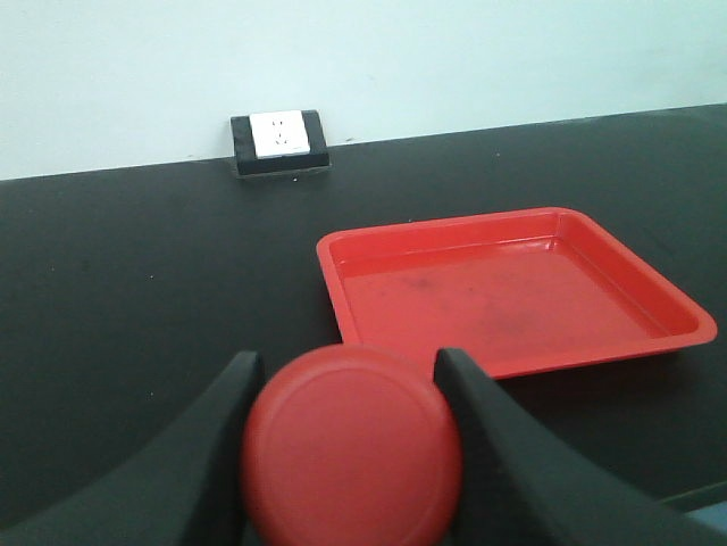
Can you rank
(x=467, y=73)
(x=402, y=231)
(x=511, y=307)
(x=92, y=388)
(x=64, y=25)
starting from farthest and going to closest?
(x=467, y=73), (x=64, y=25), (x=402, y=231), (x=511, y=307), (x=92, y=388)

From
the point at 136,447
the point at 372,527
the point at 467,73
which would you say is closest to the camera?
the point at 372,527

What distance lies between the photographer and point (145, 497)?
0.07 m

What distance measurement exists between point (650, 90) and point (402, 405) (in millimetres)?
1213

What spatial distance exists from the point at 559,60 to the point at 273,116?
53.2cm

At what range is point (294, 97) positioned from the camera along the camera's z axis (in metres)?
0.94

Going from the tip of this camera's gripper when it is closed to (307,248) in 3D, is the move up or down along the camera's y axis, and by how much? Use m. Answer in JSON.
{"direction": "up", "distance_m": 0.031}

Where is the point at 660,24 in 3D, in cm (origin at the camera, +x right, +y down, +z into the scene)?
(56.9, -41.5, 104.3)

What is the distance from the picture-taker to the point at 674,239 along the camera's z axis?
696mm

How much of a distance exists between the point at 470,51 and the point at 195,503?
1009mm

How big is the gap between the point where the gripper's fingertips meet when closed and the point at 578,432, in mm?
389

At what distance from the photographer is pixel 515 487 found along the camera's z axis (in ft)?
0.23

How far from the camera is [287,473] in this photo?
0.310ft

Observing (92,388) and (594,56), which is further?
(594,56)

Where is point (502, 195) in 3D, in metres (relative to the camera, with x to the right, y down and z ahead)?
(0.219, -0.078, 0.814)

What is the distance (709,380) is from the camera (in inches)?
19.33

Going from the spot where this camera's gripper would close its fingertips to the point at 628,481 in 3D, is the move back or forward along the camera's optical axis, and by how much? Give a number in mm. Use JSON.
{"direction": "forward", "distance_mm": 289}

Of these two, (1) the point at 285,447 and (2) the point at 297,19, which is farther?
(2) the point at 297,19

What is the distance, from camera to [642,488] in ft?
1.33

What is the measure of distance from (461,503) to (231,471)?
0.132 ft

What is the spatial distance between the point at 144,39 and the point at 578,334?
0.73m

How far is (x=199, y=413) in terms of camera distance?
0.09 metres

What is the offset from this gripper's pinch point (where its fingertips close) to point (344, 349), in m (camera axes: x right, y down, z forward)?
(-0.002, -0.010, -0.011)

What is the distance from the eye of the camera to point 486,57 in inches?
38.97

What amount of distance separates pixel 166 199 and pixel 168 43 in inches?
9.45

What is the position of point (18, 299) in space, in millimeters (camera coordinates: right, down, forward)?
(-363, 55, 617)

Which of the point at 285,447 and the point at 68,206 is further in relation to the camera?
the point at 68,206
